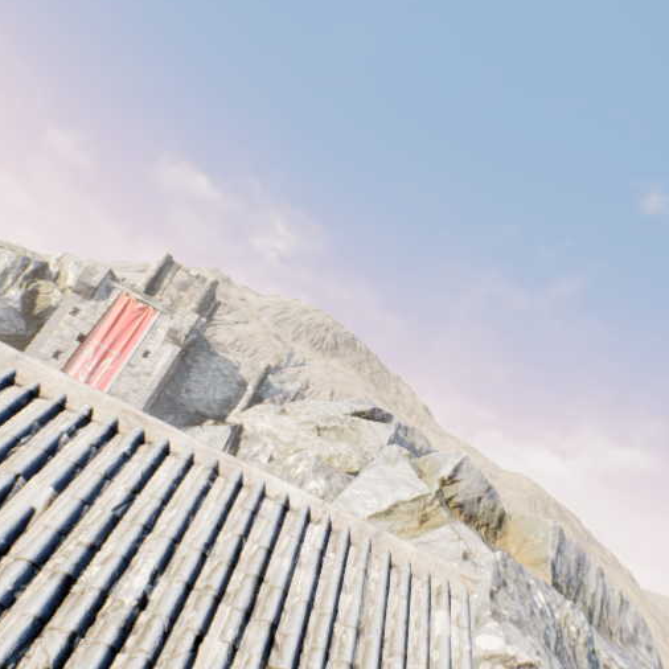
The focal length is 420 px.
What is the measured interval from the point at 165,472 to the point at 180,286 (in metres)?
40.3

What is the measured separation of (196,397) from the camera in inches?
1417

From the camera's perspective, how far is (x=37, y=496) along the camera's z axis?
2.45 m

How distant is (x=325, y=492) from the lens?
83.6 feet

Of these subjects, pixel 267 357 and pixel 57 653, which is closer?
pixel 57 653

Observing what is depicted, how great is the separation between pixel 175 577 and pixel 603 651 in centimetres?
2318

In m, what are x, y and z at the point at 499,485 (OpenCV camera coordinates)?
(29.46, 27.29, 72.48)

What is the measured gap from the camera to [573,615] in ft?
54.3

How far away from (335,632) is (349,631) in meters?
0.09

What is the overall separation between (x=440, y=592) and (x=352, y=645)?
3.10 feet

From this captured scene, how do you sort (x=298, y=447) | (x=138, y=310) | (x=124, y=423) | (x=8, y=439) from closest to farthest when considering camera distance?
(x=8, y=439)
(x=124, y=423)
(x=298, y=447)
(x=138, y=310)

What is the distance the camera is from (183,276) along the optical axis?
41.0 metres

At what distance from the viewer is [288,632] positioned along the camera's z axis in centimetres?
246

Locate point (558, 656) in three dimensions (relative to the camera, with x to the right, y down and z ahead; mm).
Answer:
(8057, 11606, 14056)

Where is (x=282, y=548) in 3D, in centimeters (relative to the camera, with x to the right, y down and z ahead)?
(-36, 150, 287)

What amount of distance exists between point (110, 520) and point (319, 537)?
1375mm

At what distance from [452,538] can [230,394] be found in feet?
74.5

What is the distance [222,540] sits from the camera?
2.74 metres

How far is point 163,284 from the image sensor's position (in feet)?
132

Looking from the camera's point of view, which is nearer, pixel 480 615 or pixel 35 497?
pixel 35 497

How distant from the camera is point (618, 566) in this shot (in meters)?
65.4

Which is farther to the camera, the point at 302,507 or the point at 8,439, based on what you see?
the point at 302,507

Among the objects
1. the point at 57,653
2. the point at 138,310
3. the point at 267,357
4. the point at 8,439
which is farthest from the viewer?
the point at 267,357
